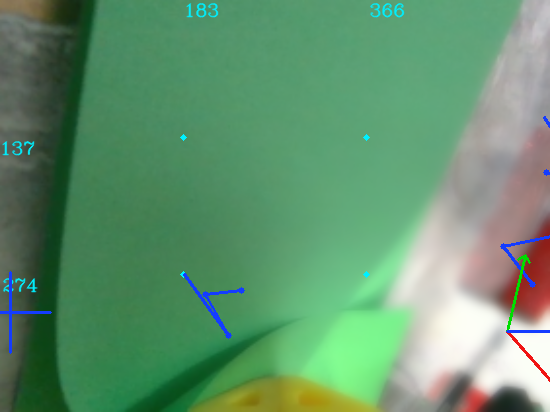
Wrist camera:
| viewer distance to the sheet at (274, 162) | 2.6 in |
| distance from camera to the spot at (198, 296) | 2.5 in |
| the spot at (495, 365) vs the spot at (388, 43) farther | The spot at (495, 365) |
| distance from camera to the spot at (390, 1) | 2.9 in |
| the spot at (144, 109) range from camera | 1.8 in |
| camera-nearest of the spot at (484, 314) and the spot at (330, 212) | The spot at (330, 212) |
